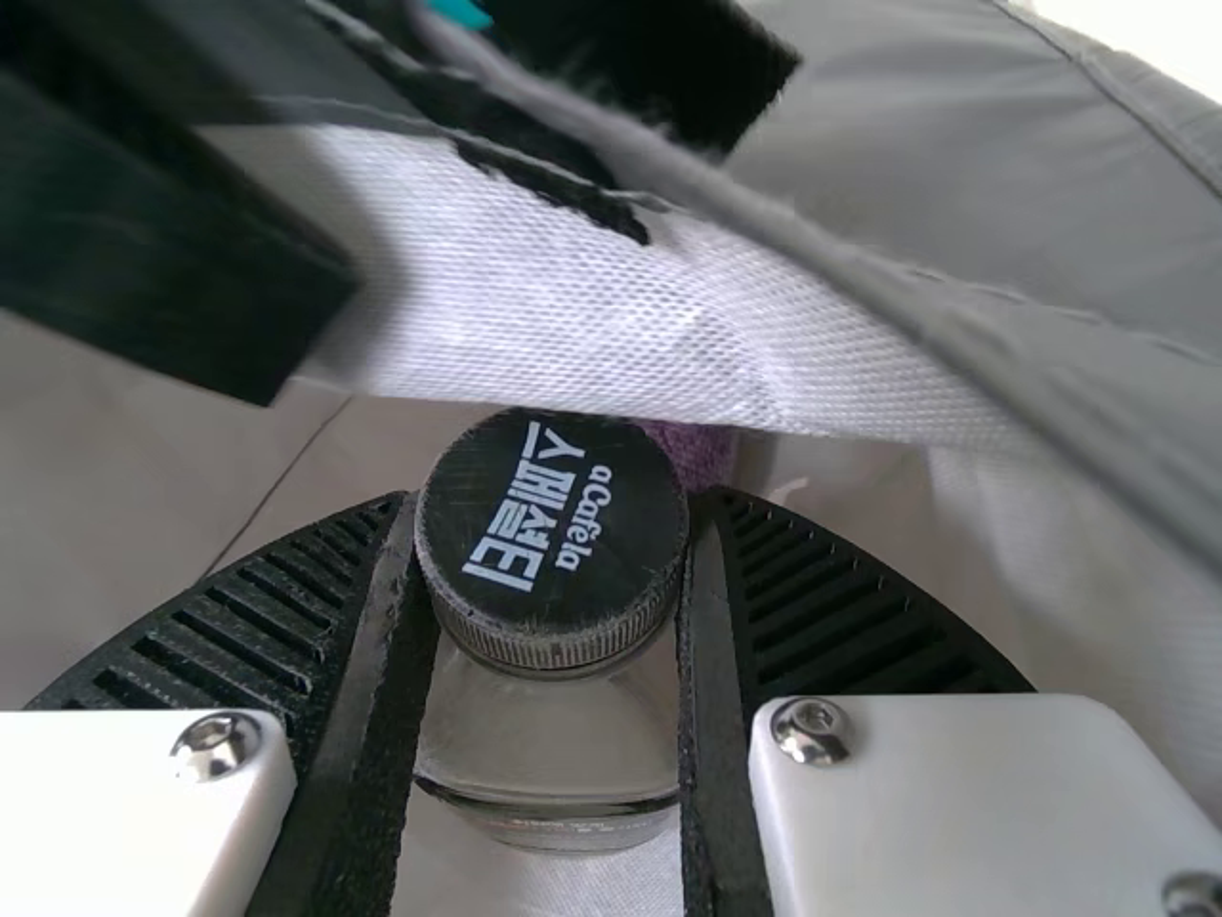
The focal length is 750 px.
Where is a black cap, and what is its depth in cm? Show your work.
Position in the image: (554, 514)
Edge pixels: (417, 532), (681, 556)
Apparent size = sqrt((681 - 417)^2 + (556 - 532)^2) = 265 px
Actual size ≈ 3.5 cm
Distance from the camera = focal length * actual size / apparent size = 750 * 3.5 / 265 = 9.9 cm
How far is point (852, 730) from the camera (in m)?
0.064
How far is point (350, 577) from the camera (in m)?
0.096
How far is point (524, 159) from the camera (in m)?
0.088
